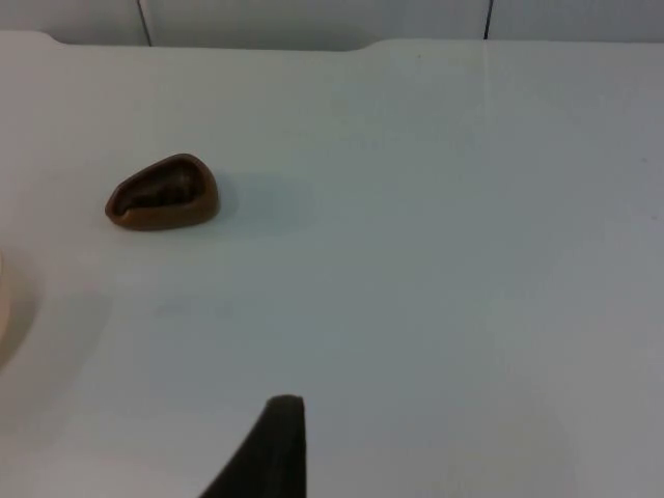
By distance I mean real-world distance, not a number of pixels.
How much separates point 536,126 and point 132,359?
1.417 ft

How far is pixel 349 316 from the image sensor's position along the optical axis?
47.5 centimetres

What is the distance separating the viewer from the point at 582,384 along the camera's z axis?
1.414 feet

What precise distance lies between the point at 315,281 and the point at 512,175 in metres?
0.213

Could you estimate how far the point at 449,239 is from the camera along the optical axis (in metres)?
0.524

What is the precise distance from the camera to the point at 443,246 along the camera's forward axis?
0.519m

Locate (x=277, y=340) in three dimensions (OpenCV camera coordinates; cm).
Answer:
(-3.9, 5.4, 46.4)

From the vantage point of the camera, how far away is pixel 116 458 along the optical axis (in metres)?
0.409

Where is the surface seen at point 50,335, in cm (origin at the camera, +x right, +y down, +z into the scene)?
(-20.9, 5.1, 47.5)

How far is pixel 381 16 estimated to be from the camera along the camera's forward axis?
718 mm

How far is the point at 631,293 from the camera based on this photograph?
18.97 inches

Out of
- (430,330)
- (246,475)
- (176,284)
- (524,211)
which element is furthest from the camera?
(524,211)

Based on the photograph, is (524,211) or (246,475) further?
(524,211)

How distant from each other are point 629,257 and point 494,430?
0.643ft

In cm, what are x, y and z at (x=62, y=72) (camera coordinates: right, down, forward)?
(-29.9, -21.8, 71.3)

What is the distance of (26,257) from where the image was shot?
0.528 metres

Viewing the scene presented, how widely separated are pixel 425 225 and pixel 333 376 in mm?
166

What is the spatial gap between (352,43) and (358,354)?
1.443 ft

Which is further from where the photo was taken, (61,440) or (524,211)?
(524,211)

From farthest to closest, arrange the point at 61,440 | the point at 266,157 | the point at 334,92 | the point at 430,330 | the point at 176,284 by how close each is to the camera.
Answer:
the point at 334,92, the point at 266,157, the point at 176,284, the point at 430,330, the point at 61,440

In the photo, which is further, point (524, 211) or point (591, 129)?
point (591, 129)

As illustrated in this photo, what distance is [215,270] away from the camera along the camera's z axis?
0.512 meters

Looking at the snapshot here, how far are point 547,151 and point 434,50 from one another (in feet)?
0.667
